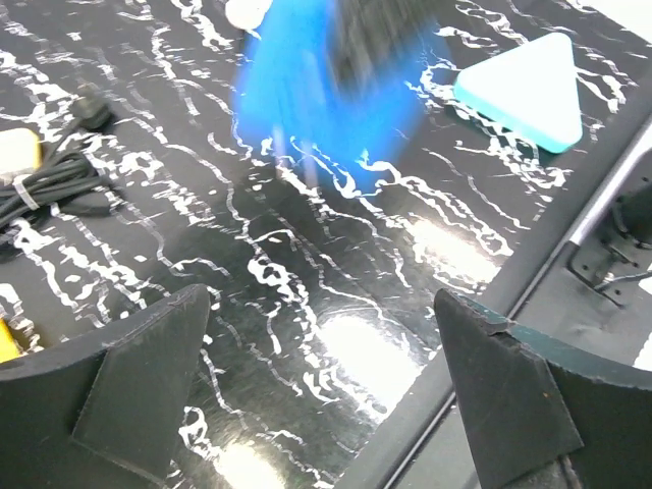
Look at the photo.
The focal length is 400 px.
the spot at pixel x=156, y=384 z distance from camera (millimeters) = 105
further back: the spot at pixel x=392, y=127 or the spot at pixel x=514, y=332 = spot at pixel x=392, y=127
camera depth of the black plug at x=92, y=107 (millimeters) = 435
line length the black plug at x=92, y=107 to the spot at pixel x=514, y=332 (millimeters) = 488
